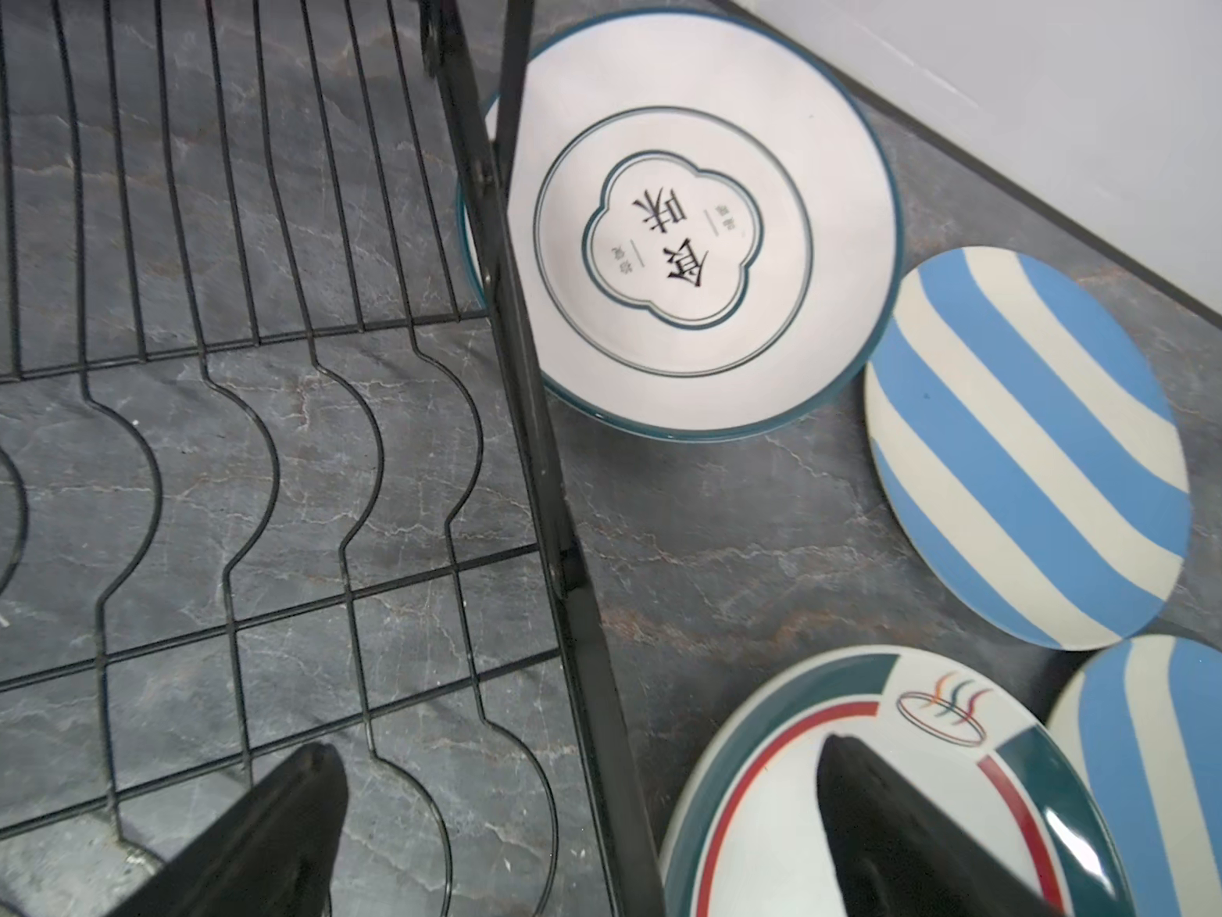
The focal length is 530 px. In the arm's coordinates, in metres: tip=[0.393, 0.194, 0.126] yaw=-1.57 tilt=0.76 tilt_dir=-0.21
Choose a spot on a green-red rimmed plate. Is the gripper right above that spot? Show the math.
Green-red rimmed plate: at (780, 811)
Where the gripper would land: (525, 694)
Error right in the picture ≈ 0.105 m
Error up in the picture ≈ -0.043 m
Picture right, in the arm's axes = (cos(yaw), sin(yaw)) = (cos(-1.57), sin(-1.57)) = (0.001, -1.000)
Picture up, in the arm's axes = (-sin(yaw), cos(yaw)) = (1.000, 0.001)
Move = error right × picture right + error up × picture up = 0.105 × (0.001, -1.000) + (-0.043) × (1.000, 0.001) = (-0.043, -0.105) m
Goal = tip + move = (0.393, 0.194) + (-0.043, -0.105) = (0.350, 0.089) m
Distance to move = √((-0.043)² + (-0.105)²) = 0.113 m
Lined up (within 0.02 m)? 0.113 ≥ 0.02, so no
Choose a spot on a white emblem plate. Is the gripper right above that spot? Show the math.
White emblem plate: at (691, 227)
Where the gripper would land: (525, 694)
Error right in the picture ≈ 0.075 m
Error up in the picture ≈ 0.202 m
Picture right, in the arm's axes = (cos(yaw), sin(yaw)) = (cos(-1.57), sin(-1.57)) = (0.001, -1.000)
Picture up, in the arm's axes = (-sin(yaw), cos(yaw)) = (1.000, 0.001)
Move = error right × picture right + error up × picture up = 0.075 × (0.001, -1.000) + 0.202 × (1.000, 0.001) = (0.202, -0.075) m
Goal = tip + move = (0.393, 0.194) + (0.202, -0.075) = (0.595, 0.119) m
Distance to move = √(0.202² + (-0.075)²) = 0.215 m
Lined up (within 0.02 m)? 0.215 ≥ 0.02, so no
